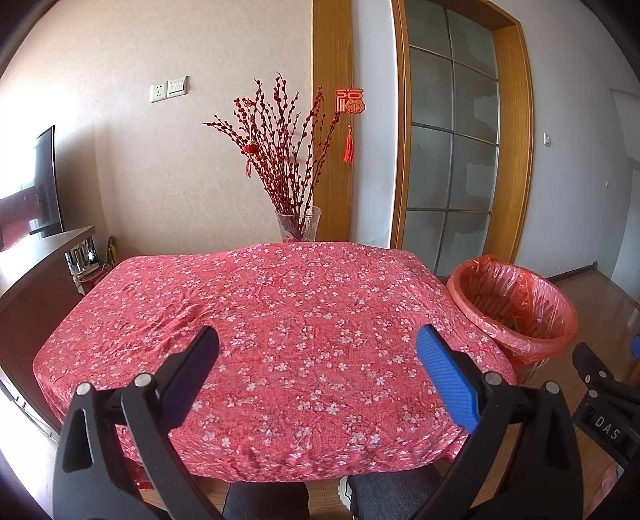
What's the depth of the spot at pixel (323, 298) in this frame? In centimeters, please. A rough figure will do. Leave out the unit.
37

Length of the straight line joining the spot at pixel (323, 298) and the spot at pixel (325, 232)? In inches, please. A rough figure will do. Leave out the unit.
27

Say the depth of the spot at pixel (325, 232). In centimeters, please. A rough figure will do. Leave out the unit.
103

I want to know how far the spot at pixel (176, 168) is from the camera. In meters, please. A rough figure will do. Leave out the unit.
0.84

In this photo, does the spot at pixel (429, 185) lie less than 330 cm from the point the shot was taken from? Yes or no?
Yes.

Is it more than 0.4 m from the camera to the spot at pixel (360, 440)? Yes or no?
No.

